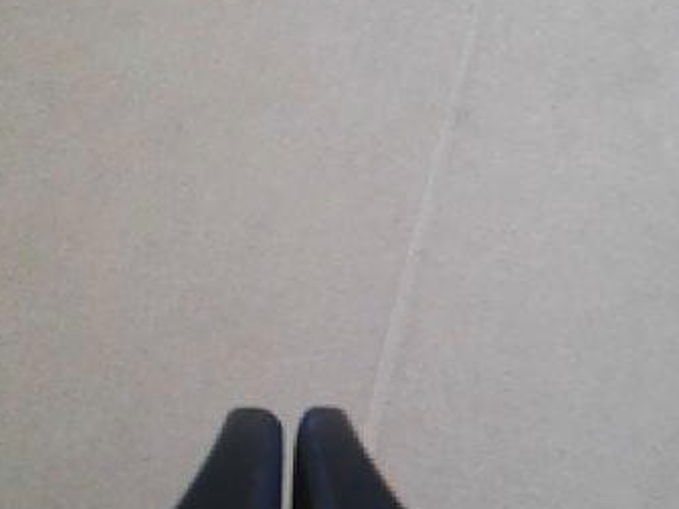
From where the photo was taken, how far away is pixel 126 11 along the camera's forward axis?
0.962 ft

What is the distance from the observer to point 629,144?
11.07 inches

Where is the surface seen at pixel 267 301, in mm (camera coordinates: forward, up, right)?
(264, -13, -19)

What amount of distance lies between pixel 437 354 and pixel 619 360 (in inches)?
1.79

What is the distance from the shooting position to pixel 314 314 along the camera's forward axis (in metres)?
0.263

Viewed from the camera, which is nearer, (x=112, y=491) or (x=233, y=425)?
(x=233, y=425)

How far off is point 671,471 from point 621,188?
75 millimetres

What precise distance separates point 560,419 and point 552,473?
14 millimetres

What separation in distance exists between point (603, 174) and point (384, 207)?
2.37 inches

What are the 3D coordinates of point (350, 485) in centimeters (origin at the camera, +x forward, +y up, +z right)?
(9.9, -2.3, 0.1)

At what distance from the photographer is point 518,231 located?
272 millimetres

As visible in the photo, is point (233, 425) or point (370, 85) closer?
point (233, 425)

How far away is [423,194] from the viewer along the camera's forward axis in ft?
0.902

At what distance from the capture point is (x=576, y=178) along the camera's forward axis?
10.92 inches

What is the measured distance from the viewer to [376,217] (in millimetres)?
273

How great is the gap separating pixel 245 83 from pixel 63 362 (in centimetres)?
9.4

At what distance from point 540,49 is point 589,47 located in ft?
0.045

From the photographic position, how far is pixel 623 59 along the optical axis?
29.0 cm

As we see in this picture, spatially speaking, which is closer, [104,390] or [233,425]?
[233,425]

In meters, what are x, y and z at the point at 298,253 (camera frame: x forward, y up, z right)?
(0.268, 0.000, -0.011)

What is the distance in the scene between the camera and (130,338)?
0.259m
